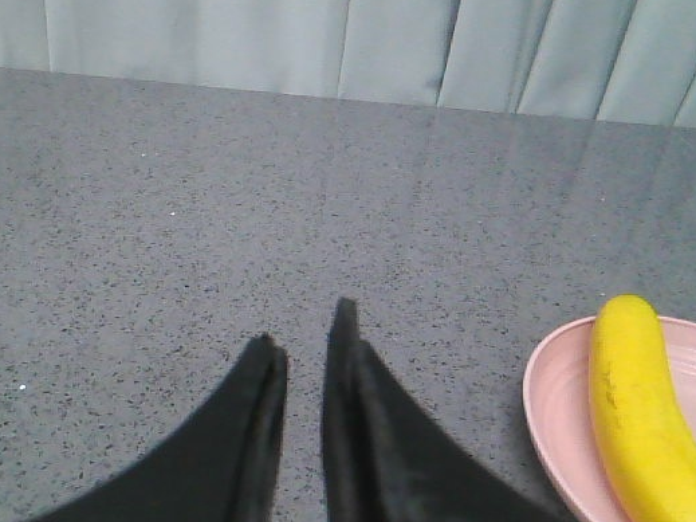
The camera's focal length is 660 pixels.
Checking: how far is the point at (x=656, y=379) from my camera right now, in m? About 0.342 meters from the camera.
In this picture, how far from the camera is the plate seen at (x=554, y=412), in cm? Its depth is about 36.4 centimeters.
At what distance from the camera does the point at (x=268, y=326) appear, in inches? Its depth is about 16.1 inches.
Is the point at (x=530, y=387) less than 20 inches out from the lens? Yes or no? yes
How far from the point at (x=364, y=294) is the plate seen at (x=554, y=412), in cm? roughly 14.3 centimeters
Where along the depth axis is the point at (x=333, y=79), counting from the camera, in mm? The point at (x=333, y=79) sits about 735 millimeters away.
